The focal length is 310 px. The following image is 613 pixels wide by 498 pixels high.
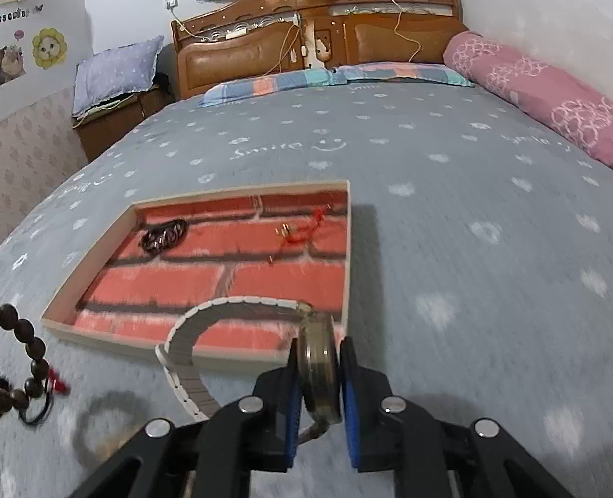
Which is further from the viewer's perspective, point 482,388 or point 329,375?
point 482,388

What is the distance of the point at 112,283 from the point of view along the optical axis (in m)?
0.322

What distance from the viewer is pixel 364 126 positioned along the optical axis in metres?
0.676

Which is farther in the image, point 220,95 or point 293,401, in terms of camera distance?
point 220,95

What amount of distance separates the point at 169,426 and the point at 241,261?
26.3 cm

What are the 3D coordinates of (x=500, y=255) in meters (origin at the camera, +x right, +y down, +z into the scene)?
(0.201, 0.004, 0.273)

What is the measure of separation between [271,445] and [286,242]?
0.918 ft

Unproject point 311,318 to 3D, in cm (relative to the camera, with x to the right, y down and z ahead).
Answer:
(0.2, 2.3, 10.2)

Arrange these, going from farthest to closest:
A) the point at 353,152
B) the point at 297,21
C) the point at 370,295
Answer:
the point at 297,21, the point at 353,152, the point at 370,295

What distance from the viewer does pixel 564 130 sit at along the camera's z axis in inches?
22.54

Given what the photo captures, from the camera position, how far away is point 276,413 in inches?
2.79

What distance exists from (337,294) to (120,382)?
0.697 feet

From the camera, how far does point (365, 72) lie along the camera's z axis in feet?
4.131

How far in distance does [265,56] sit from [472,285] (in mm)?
1735

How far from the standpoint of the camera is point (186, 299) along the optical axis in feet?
0.934

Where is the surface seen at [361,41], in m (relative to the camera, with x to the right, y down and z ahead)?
(0.296, -1.185, 1.435)

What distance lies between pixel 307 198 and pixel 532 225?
28.8 cm

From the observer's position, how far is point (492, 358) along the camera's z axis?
18.8cm

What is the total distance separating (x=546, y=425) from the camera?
13.4 centimetres

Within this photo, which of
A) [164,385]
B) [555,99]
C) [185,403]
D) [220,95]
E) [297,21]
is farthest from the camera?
[297,21]

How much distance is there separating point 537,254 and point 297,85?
1.275 m

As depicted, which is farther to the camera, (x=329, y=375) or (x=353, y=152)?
(x=353, y=152)

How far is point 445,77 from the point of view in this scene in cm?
115.9
